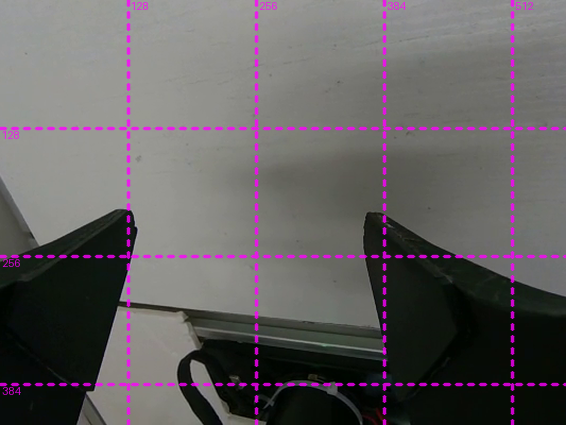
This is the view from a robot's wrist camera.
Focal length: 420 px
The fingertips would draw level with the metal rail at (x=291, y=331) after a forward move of 22 mm.
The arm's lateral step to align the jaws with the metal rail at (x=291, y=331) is 27 mm right.
